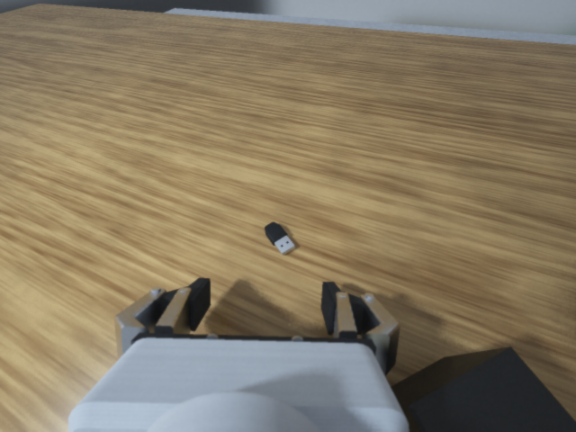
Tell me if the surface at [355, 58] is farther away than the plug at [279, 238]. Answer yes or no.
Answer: yes
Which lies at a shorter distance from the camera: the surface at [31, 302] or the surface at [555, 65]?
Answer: the surface at [31, 302]
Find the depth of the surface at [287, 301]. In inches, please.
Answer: ~6.3 in
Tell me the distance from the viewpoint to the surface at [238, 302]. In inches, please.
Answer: ~6.4 in
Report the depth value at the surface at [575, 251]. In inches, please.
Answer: ~6.8 in
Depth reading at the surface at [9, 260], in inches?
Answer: ~7.5 in
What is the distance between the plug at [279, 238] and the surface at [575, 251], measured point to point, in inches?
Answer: ~9.0 in
